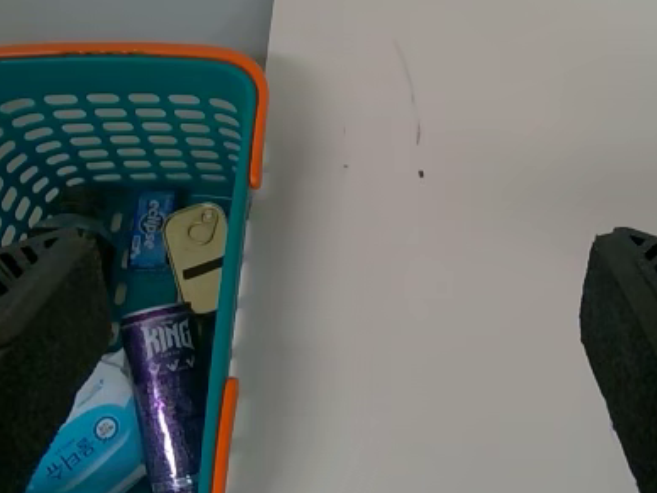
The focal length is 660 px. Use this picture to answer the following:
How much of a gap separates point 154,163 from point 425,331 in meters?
0.316

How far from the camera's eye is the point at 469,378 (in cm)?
43.4

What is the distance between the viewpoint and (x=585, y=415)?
418mm

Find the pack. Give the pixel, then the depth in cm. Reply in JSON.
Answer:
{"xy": [151, 231], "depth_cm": 62.2}

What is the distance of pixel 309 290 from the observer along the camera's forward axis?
0.466 m

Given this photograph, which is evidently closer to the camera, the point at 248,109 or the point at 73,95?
the point at 248,109

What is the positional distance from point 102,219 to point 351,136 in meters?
0.262

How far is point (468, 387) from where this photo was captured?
1.415 ft

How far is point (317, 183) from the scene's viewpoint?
49.7cm

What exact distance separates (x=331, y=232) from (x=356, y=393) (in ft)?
0.377

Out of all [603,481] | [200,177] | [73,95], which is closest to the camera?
[603,481]

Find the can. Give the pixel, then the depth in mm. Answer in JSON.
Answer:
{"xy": [168, 412], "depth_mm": 506}

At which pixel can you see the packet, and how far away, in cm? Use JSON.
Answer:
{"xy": [95, 448], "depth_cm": 53.5}

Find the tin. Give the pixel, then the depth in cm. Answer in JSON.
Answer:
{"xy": [198, 260], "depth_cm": 58.1}

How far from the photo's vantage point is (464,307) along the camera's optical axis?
1.481 ft

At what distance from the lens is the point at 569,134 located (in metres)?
0.496

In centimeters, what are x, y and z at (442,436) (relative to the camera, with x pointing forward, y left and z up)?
(42.2, -7.3, -11.9)

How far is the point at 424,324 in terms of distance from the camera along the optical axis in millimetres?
450

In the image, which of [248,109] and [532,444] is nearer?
[532,444]

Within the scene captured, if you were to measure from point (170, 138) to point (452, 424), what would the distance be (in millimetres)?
343

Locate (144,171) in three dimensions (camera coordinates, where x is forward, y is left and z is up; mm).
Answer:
(636, 172, 71)
